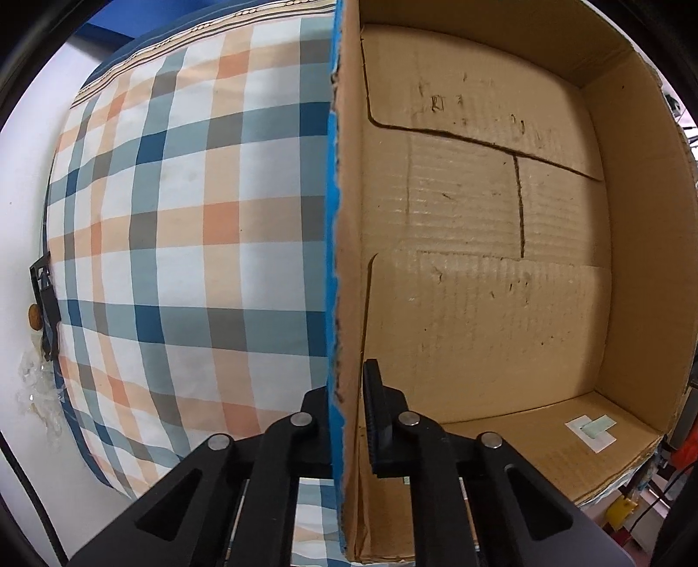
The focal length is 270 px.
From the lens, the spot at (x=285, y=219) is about 203 millimetres away.
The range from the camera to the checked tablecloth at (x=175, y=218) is 204 millimetres.
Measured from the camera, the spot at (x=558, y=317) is 202 millimetres away.
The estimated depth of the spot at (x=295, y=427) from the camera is 72 millimetres.
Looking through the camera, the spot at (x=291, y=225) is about 204 millimetres away.
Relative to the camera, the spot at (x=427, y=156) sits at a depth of 192 millimetres.
